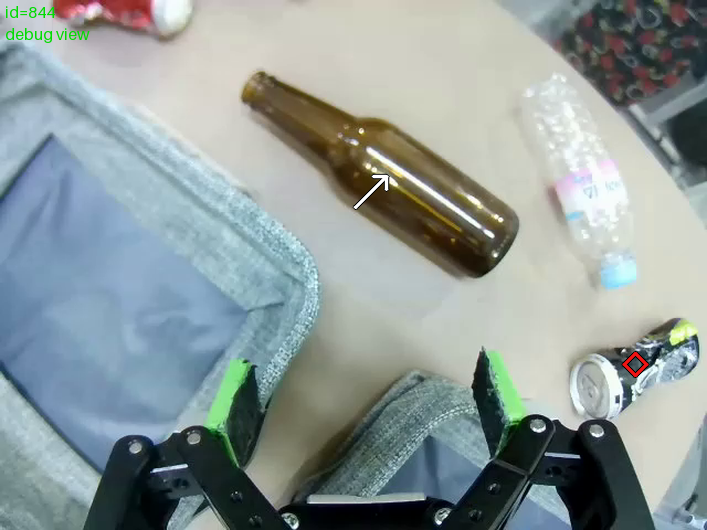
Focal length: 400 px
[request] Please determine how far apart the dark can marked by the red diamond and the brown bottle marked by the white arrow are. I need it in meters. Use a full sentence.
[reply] Measured in 3D, the distance from the dark can marked by the red diamond to the brown bottle marked by the white arrow is 0.232 metres.
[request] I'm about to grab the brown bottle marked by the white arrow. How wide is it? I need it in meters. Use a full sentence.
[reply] The real-world width of the brown bottle marked by the white arrow is close to 0.049 metres.
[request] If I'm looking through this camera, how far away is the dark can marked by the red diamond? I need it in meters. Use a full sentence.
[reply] The dark can marked by the red diamond sits 0.247 metres from the camera.
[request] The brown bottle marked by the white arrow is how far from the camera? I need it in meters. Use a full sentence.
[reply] In this image, the depth of the brown bottle marked by the white arrow is roughly 0.230 metres.
